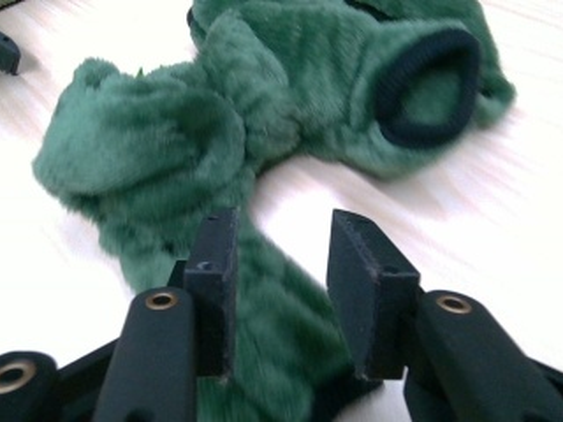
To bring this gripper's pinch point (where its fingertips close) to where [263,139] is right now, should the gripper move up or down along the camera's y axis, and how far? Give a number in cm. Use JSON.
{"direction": "up", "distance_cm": 3.7}

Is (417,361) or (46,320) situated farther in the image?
(46,320)

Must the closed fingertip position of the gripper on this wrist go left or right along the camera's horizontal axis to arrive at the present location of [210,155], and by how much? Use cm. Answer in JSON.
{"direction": "left", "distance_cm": 2.7}

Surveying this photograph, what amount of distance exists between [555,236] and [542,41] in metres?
0.138

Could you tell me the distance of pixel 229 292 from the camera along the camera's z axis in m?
0.072

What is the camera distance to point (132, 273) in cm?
14.5

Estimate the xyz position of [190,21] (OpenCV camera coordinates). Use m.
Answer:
(-0.055, -0.115, 0.227)

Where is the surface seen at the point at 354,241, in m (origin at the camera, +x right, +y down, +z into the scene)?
(0.016, 0.007, 0.085)

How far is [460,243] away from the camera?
169 millimetres

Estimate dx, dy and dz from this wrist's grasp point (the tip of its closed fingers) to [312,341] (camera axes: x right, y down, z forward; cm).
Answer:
(1.1, 3.4, 0.6)

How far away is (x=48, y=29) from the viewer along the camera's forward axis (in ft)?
0.861

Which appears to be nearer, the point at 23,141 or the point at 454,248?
the point at 454,248

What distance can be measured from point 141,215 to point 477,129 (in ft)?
0.559

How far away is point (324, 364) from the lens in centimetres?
11.6

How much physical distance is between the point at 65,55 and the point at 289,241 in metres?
0.205

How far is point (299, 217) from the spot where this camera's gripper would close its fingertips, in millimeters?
65

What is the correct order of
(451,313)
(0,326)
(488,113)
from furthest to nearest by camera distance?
(488,113)
(0,326)
(451,313)

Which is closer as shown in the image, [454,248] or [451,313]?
[451,313]

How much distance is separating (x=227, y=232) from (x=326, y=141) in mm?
105

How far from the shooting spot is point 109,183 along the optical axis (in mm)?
133

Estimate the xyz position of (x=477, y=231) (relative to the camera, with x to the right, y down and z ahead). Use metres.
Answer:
(0.084, 0.009, 0.172)

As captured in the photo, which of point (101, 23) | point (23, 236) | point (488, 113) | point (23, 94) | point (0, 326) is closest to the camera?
point (0, 326)

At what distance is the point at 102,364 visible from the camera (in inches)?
2.43

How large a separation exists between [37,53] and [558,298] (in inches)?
12.68

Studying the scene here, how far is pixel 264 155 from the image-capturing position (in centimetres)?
17.0

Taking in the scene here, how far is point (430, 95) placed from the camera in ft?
0.490

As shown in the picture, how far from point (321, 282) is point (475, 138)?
113 mm
